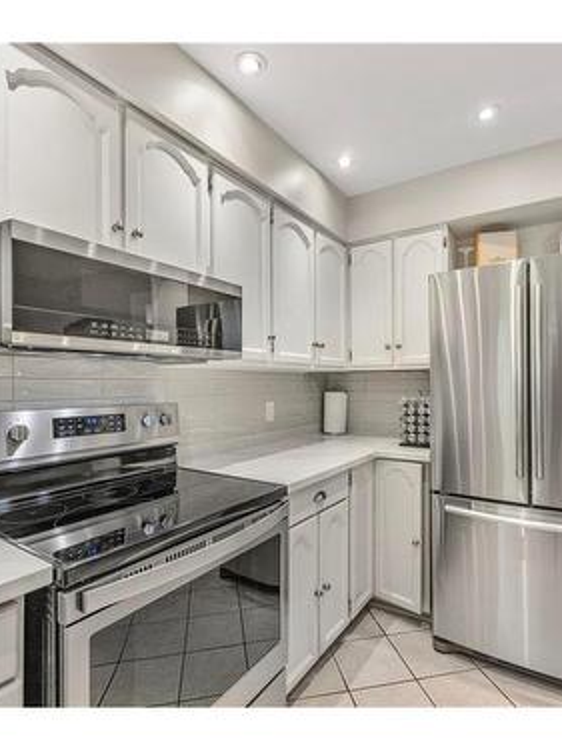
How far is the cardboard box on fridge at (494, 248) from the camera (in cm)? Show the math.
Opposite edges: (475, 248), (518, 248)
Actual span ≈ 24.3 cm
Span in the image = 518 - 475 = 43 px
Focal length ≈ 420 px
Depth = focal length · actual span / span in the image = 420 · 24.3 / 43 = 237.3 cm
